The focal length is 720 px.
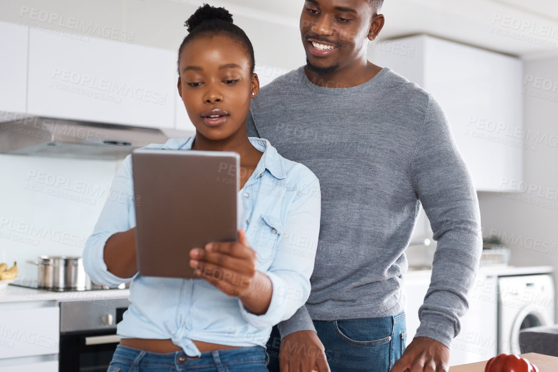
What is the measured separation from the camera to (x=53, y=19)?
349cm

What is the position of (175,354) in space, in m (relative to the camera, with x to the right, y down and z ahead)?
(-0.17, 0.29, 1.21)

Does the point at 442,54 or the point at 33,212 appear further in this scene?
the point at 442,54

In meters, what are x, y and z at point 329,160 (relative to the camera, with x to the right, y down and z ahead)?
(0.12, -0.06, 1.65)

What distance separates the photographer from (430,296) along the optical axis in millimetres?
1453

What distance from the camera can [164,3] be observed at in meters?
3.87

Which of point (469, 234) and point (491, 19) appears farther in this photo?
point (491, 19)

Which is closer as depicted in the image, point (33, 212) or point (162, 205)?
point (162, 205)

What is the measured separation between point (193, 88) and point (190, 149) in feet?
0.48

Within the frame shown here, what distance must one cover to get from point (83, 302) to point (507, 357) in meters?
2.13

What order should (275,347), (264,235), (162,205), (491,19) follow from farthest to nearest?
(491,19)
(275,347)
(264,235)
(162,205)

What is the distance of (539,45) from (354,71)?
12.1ft

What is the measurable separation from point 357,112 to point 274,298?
24.8 inches

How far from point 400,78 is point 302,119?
0.25 m

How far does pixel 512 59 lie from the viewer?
5.22m

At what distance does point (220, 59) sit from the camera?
52.2 inches

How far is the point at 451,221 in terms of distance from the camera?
1530 mm

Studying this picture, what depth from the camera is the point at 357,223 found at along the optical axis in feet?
5.28

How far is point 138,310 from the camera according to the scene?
127cm

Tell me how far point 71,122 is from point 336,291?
2.03 metres

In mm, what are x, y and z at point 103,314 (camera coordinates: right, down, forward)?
(-740, 543, 3026)

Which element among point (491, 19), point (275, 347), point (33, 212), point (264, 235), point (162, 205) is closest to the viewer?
point (162, 205)

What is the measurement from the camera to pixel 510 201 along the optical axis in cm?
535
